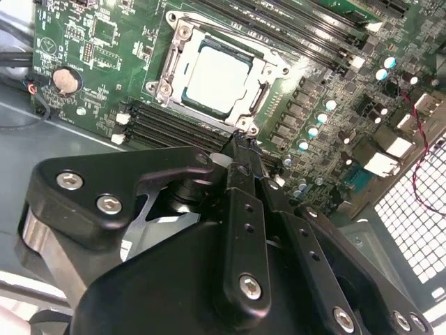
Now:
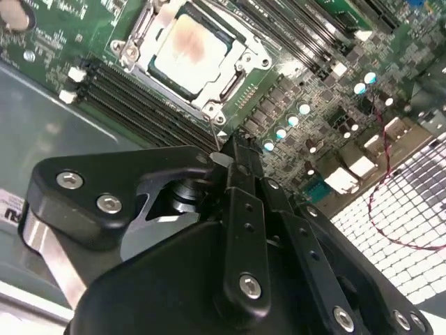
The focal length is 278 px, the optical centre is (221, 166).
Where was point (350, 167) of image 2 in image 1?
[388, 150]
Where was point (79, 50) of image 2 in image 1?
[120, 97]
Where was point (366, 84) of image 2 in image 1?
[387, 69]
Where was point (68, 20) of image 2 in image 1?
[108, 74]
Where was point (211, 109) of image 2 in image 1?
[243, 123]
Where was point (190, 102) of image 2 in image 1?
[224, 120]
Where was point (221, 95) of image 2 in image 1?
[251, 108]
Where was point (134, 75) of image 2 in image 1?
[170, 108]
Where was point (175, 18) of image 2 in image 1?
[198, 52]
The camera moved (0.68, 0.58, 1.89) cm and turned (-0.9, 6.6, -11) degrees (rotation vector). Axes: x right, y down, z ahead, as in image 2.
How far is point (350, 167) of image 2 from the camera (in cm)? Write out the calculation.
Match in image 1: (388, 150)
Lens distortion: small
Corrected for the turn = (388, 150) rotated by (0.9, -6.6, 11) degrees = (348, 174)
Shift in y = 174 − 167 = 7 px, too small to triangulate
Depth by eye ≈ 21.1 cm
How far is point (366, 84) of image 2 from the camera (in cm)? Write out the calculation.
Match in image 1: (387, 69)
Lens distortion: small
Corrected for the turn = (387, 69) rotated by (0.9, -6.6, 11) degrees = (362, 99)
Shift in y = 99 − 84 = 15 px
Pixels from centre = 99 − 166 = -67 px
Depth = (focal length × move down − pixels from centre × move ahead) / shift = (278 × 0.58 − (-67) × 1.89) / 15 = (161.24 − (-126.63)) / 15 = 287.87 / 15 = 19.2 cm
